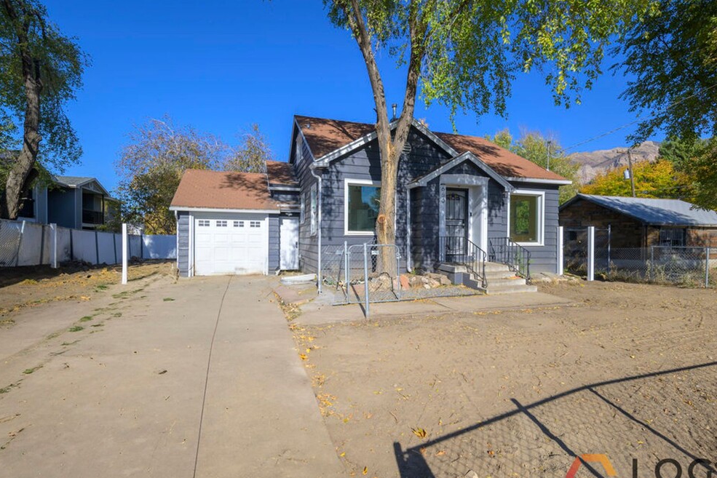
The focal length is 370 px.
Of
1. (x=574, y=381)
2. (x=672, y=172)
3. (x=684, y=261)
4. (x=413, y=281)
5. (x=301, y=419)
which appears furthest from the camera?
(x=672, y=172)

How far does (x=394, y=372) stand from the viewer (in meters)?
4.36

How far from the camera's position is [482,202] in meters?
11.5

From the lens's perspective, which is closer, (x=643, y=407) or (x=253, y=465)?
(x=253, y=465)

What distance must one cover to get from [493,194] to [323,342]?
822cm

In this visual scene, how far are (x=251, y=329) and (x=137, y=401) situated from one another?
278 cm

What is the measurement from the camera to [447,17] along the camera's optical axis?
29.5ft

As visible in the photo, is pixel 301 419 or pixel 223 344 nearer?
pixel 301 419

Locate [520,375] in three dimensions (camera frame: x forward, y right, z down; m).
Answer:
(4.20, 1.87, 1.57)

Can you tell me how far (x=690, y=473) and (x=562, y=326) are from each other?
403 cm

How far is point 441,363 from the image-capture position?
15.1 feet

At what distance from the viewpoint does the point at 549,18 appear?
8.78 m

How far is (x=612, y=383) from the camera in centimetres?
395

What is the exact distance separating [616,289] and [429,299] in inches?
255

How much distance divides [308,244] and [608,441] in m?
10.8

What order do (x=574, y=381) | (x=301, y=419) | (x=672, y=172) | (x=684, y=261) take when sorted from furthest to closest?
(x=672, y=172) → (x=684, y=261) → (x=574, y=381) → (x=301, y=419)

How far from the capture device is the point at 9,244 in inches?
490

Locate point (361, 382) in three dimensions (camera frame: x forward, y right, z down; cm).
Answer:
(414, 3, 161)

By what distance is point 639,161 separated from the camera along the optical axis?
38444mm

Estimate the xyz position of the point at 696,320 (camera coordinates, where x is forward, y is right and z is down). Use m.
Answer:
(6.72, 6.31, 1.52)

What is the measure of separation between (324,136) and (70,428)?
1082 centimetres

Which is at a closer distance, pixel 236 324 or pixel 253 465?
pixel 253 465

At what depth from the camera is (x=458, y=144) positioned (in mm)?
14781
